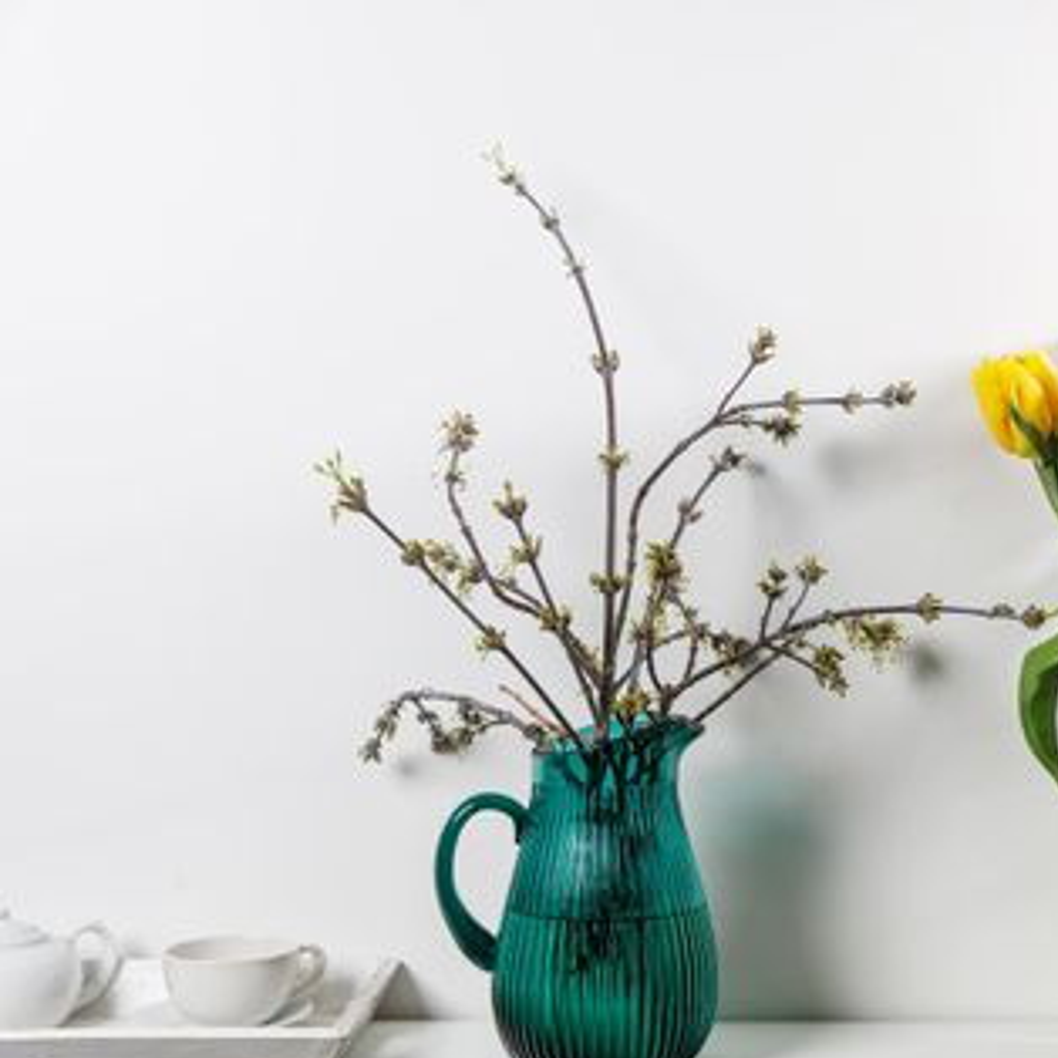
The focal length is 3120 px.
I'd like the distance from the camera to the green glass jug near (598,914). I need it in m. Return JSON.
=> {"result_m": 1.84}
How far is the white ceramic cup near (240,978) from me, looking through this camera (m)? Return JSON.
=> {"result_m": 1.88}
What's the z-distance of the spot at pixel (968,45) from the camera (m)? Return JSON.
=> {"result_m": 1.98}
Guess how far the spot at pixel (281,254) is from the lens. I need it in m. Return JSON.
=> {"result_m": 1.98}
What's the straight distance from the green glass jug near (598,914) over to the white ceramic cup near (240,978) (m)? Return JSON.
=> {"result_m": 0.23}
